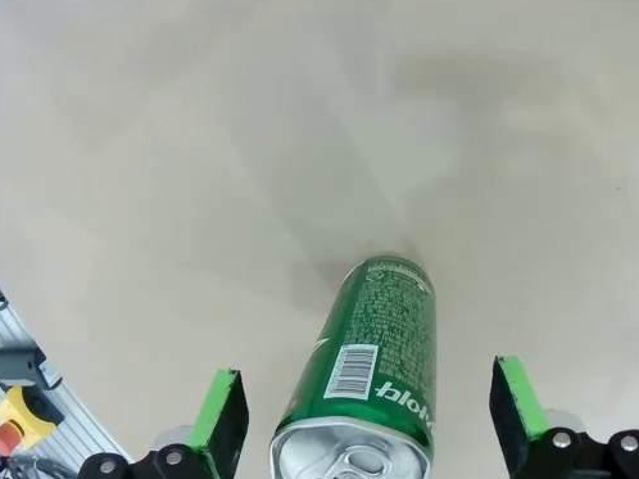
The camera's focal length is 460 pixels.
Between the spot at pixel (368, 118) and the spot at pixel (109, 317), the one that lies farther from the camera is the spot at pixel (109, 317).
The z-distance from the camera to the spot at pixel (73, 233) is 0.287 m.
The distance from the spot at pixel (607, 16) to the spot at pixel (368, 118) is 0.135 m.
